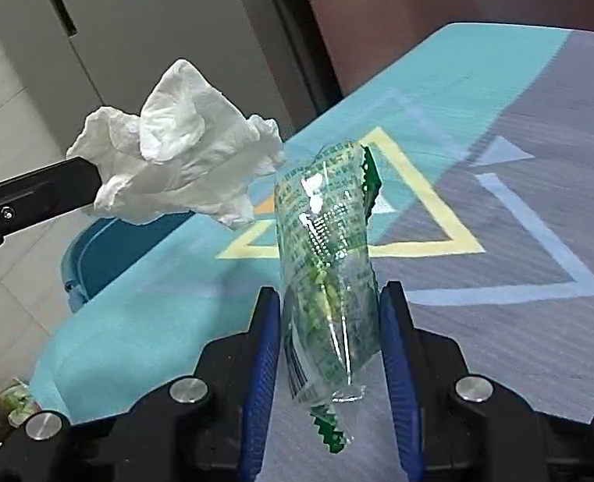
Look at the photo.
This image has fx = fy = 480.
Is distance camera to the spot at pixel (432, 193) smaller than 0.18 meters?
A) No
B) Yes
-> A
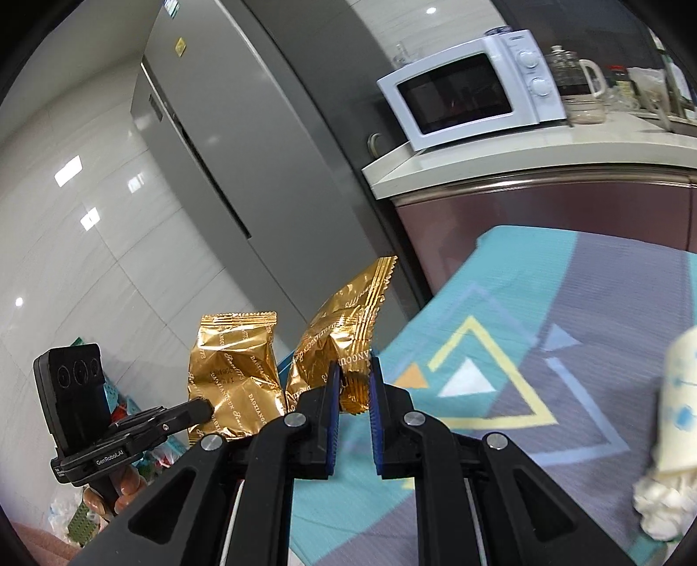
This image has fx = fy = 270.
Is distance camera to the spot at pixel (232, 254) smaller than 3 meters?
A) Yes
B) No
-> A
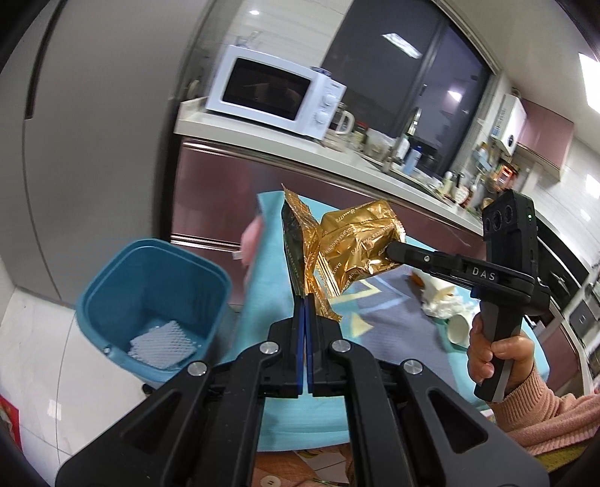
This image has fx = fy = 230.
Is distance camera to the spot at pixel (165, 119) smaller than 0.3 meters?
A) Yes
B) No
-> B
